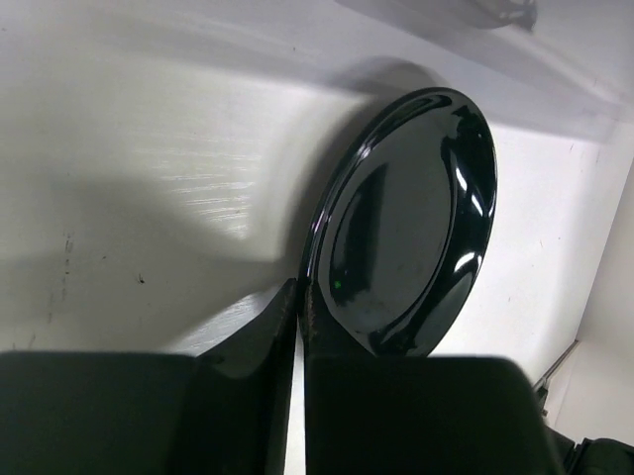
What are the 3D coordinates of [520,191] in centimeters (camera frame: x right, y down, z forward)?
(16.6, -4.0, 31.5)

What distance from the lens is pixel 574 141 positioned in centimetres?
37.6

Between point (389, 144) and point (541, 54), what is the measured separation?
0.600ft

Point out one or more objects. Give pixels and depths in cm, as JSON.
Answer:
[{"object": "black plate", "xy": [406, 228], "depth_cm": 19.6}]

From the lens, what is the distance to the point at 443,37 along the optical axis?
185 millimetres

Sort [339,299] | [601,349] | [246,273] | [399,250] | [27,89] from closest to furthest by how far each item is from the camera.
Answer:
[27,89] → [246,273] → [339,299] → [399,250] → [601,349]

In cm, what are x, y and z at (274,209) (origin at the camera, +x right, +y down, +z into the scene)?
(-1.6, -1.2, 14.6)

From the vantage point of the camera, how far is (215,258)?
0.134 m

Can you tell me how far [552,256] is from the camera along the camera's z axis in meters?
0.436

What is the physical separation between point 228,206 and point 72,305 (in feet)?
0.177

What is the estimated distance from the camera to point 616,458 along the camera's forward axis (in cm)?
46.4

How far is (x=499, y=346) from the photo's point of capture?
390 mm

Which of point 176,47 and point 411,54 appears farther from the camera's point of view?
point 411,54

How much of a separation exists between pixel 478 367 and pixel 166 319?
4.50 inches

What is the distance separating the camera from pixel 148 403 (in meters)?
0.032

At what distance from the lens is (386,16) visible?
0.156 meters

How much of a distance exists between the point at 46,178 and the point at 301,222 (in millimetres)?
87

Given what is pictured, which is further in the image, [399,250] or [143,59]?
[399,250]
